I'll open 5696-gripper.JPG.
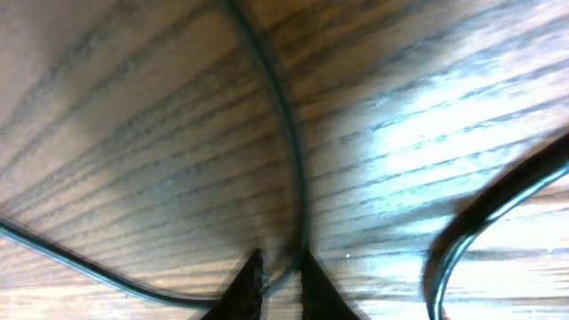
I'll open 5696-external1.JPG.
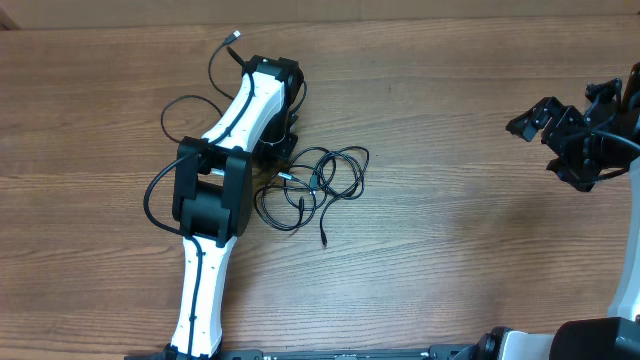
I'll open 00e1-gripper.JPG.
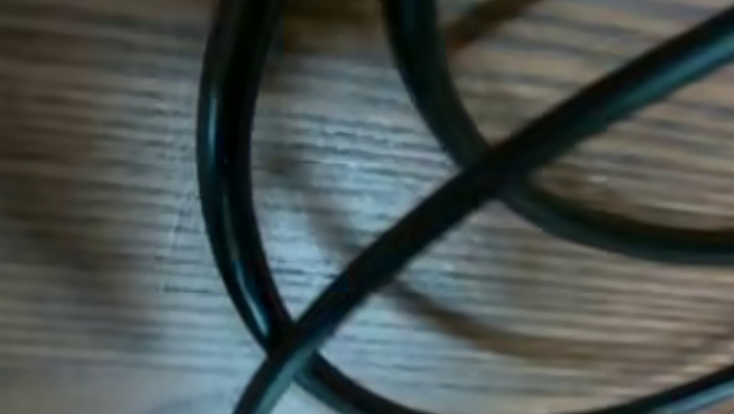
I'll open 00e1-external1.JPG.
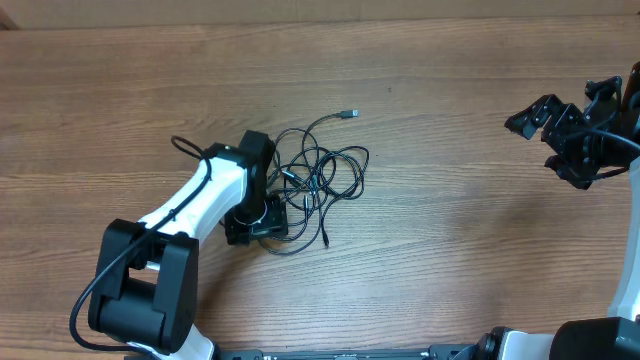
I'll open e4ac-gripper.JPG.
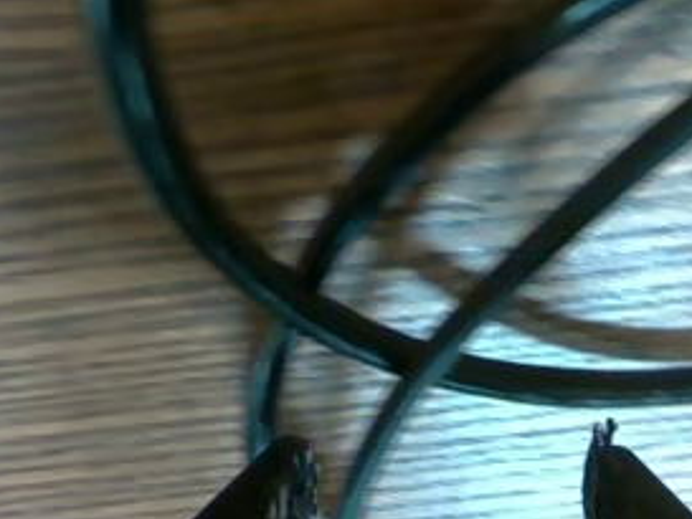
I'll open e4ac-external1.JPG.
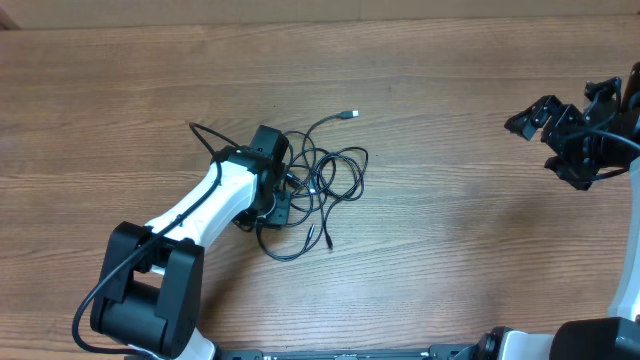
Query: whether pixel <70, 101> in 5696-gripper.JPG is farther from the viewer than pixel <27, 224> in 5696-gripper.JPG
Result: no
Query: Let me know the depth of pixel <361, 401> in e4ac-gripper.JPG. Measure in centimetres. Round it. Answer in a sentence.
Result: It's roughly 12 centimetres from the lens.
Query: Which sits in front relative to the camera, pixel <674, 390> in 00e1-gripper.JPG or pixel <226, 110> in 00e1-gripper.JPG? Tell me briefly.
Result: Pixel <226, 110> in 00e1-gripper.JPG, by the look of it.
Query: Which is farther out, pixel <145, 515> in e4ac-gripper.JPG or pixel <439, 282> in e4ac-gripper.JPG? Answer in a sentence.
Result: Pixel <145, 515> in e4ac-gripper.JPG lies farther out.
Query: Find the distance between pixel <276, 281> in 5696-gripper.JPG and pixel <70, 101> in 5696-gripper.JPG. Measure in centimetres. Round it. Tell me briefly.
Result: About 9 centimetres, straight-line.
